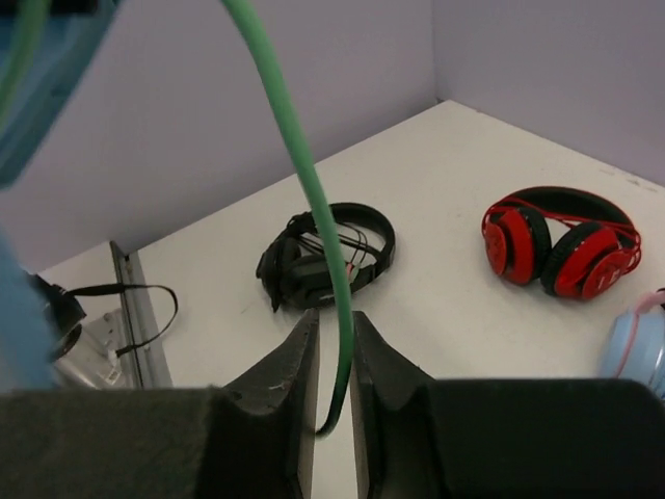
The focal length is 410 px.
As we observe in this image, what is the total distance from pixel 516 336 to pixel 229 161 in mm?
568

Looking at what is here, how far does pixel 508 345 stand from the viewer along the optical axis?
44.0 centimetres

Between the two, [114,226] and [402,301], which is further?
[114,226]

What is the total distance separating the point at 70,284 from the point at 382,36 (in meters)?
0.709

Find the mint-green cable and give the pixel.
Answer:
(302, 156)

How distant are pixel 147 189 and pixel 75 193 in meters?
0.108

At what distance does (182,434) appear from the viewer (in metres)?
0.033

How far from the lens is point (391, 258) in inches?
21.30

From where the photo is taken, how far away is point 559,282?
16.83 inches

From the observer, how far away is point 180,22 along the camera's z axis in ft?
1.993

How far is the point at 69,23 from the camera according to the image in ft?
0.444

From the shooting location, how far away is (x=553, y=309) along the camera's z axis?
1.510ft

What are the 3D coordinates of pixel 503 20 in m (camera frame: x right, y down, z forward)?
(0.274, -0.383, 0.668)

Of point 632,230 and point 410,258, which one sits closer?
point 632,230

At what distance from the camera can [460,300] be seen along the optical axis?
1.623 feet

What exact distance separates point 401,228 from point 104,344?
1.407 ft

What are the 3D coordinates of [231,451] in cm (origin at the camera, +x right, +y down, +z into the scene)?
(-1.2, 2.3, 4.6)
